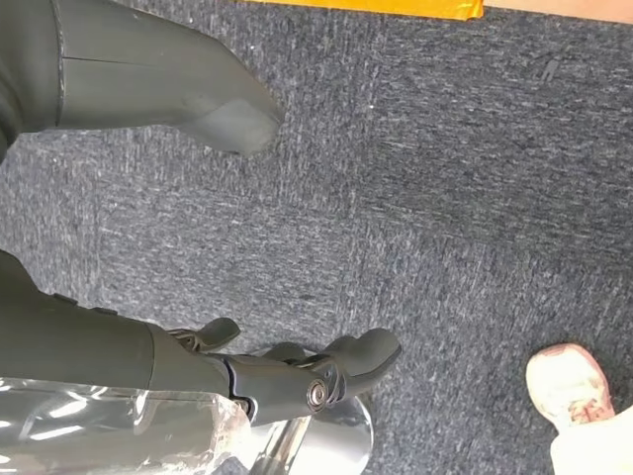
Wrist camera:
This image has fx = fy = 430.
Distance from the grey carpet at 497,177 to pixel 423,79? I need it in millimeters. Number only.
181

Tell me the distance from the viewpoint to the grey carpet at 497,177. I need it in millimeters. Number only.
651

Given pixel 504,81 and pixel 104,199, return the one closer to the camera.
pixel 504,81

